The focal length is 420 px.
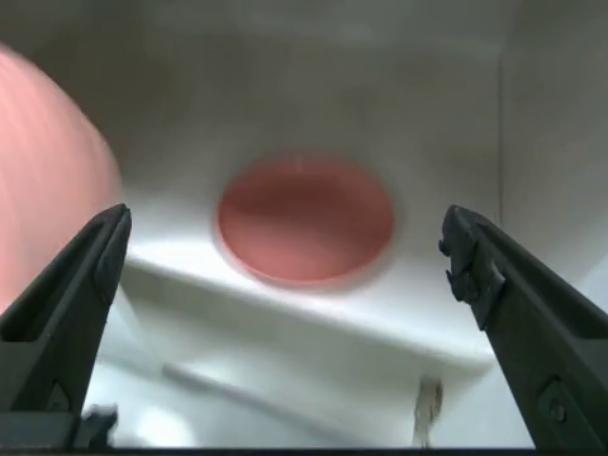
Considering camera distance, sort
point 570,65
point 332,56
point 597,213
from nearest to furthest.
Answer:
1. point 597,213
2. point 570,65
3. point 332,56

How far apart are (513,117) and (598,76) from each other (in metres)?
0.183

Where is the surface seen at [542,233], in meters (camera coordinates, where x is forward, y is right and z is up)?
(0.365, 0.197, -0.005)

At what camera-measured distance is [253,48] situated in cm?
59.9

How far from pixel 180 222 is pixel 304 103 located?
0.229 m

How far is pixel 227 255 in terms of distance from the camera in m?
0.369

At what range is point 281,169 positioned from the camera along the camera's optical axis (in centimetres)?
41.5

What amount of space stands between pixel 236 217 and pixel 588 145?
0.281m

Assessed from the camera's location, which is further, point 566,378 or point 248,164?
point 248,164

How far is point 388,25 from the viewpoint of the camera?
633mm

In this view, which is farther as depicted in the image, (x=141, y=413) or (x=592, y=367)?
(x=141, y=413)

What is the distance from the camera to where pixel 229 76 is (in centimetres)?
55.3

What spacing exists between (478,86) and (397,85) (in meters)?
0.098

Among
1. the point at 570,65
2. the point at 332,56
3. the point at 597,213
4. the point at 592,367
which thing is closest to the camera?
the point at 592,367

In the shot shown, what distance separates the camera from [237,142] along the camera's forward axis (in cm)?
46.8

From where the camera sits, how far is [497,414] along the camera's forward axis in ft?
1.174

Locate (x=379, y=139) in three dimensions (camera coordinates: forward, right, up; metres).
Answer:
(0.476, 0.083, 0.098)

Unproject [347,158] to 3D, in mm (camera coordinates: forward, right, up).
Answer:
(455, 46, 74)

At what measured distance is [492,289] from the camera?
0.107 m

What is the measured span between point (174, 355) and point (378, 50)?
1.731ft

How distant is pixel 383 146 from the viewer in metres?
0.470

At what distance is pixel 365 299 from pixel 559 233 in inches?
6.02
